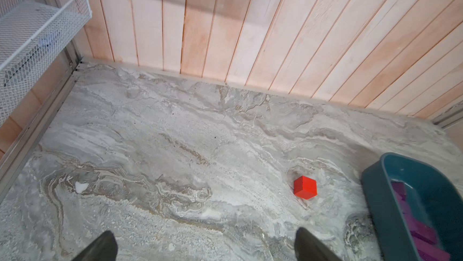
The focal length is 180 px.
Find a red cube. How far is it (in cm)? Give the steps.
Location: (305, 188)
Edges: (305, 176), (305, 199)
Span in the image = 199 − 176 = 23 px
Actual span ≈ 4.4 cm
Depth = focal length × actual span ÷ span in the image = 180 × 4.4 ÷ 23 = 34.4 cm
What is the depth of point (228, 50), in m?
0.466
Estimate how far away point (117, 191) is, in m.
0.309
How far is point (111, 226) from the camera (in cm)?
28.2
